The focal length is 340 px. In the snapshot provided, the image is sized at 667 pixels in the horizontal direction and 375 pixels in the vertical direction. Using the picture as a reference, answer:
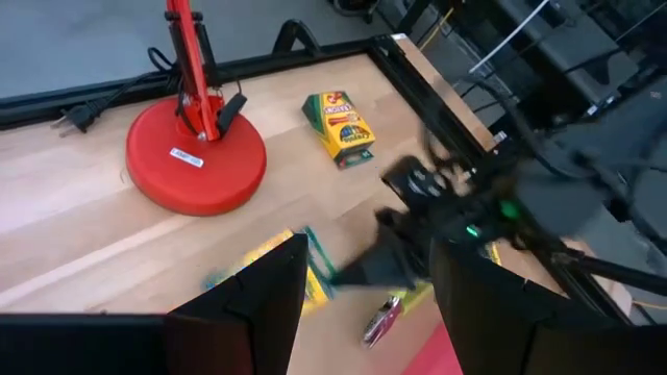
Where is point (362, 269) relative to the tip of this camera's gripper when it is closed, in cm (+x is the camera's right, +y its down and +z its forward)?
(1.4, 5.5, 20.8)

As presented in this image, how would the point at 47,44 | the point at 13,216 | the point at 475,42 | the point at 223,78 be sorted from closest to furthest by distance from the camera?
the point at 13,216 → the point at 223,78 → the point at 47,44 → the point at 475,42

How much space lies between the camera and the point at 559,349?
0.052 metres

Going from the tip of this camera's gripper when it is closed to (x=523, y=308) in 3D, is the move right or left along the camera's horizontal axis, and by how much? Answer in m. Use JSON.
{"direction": "right", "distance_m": 0.024}

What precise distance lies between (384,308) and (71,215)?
1.078 ft

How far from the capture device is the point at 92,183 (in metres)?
0.327

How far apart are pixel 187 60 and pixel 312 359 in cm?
31.4

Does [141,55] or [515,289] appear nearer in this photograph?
[515,289]

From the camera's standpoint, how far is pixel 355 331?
14.90 inches

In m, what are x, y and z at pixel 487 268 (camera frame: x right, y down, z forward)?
(0.036, 0.019, 0.080)

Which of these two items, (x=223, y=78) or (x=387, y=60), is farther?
(x=387, y=60)

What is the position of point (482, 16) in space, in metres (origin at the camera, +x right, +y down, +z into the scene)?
(0.374, -0.450, 0.860)

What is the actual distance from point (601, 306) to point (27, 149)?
33.35 inches

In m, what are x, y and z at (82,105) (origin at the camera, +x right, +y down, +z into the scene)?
(-0.262, -0.088, 0.344)

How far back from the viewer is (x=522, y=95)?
0.866 m

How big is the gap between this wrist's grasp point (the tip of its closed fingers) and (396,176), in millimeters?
208

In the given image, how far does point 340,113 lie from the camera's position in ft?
1.650

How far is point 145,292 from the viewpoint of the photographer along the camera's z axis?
0.998 feet

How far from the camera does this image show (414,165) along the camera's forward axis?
1.004 ft

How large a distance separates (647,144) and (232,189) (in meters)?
0.391

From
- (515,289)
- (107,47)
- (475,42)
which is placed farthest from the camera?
(475,42)

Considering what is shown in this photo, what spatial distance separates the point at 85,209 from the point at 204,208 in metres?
0.105

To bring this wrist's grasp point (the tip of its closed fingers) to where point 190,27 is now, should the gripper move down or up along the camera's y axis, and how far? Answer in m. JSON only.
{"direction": "up", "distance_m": 0.165}

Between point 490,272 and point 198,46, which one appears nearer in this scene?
point 490,272

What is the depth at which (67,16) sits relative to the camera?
4.679 feet

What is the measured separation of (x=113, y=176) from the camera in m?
0.340

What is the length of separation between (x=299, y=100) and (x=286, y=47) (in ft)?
0.435
